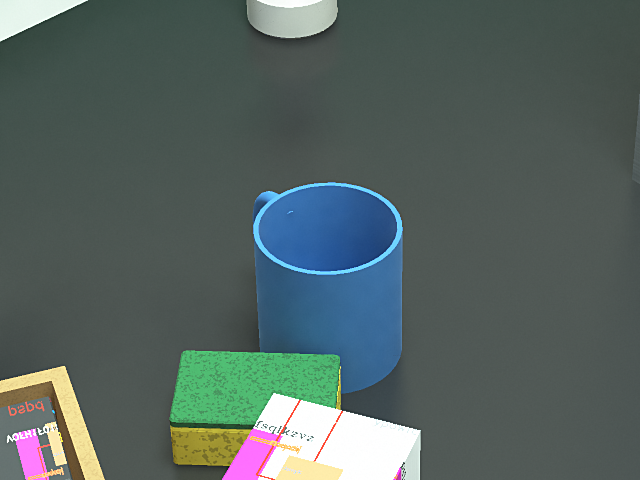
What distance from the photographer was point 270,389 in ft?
3.788

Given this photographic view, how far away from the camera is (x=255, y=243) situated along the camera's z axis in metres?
1.173

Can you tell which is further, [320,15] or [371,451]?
[320,15]

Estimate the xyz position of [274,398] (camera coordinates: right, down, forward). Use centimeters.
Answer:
(-2.1, 7.2, 90.3)

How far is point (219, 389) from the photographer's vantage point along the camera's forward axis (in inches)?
45.49

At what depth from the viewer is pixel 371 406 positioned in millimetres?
1195

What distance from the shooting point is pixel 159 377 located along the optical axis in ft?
4.000

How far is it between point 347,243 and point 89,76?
33.1 cm

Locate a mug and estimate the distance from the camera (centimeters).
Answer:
(330, 300), 115.8 centimeters

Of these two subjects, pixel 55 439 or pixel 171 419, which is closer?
pixel 55 439

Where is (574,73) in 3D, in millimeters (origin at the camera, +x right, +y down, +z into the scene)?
(188, -123, 1469)

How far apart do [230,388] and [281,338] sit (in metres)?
0.053

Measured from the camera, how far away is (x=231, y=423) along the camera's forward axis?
1134 millimetres

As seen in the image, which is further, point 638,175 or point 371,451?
point 638,175

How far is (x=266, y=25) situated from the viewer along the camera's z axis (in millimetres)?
1508

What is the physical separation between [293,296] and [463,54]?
39.2 centimetres

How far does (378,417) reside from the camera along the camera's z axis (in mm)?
1187

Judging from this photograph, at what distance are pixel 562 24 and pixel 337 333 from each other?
44.7 centimetres
